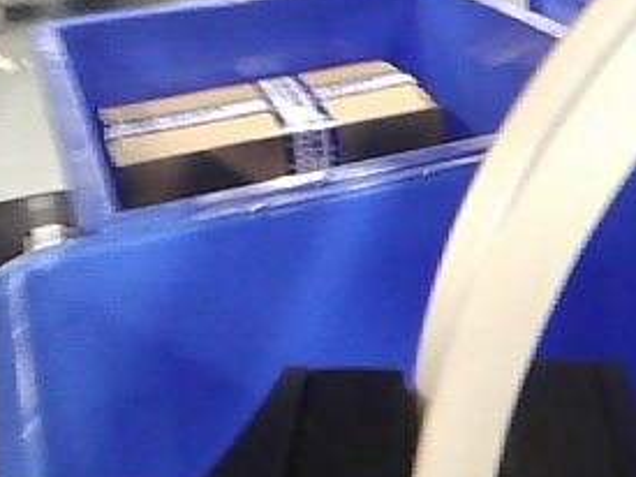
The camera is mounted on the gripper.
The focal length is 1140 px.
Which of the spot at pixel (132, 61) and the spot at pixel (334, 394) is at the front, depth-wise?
the spot at pixel (334, 394)

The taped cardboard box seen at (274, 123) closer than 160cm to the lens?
yes

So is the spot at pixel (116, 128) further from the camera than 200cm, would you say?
no

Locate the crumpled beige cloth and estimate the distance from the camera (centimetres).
not in frame

